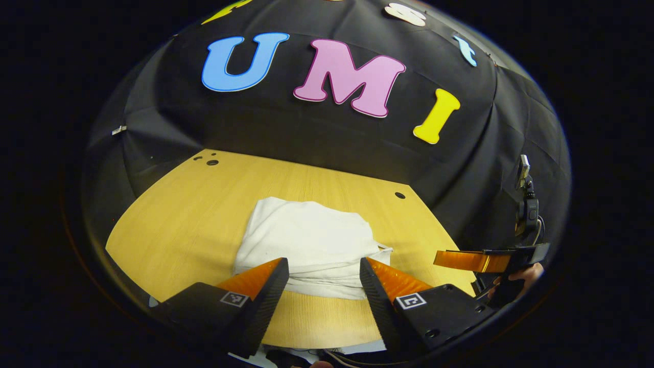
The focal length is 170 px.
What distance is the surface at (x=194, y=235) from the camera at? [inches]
10.9

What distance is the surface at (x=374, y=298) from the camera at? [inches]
3.2

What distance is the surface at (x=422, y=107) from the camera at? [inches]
19.5

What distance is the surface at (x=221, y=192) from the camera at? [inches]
17.6

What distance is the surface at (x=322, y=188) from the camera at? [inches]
24.2

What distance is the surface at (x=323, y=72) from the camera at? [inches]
16.4

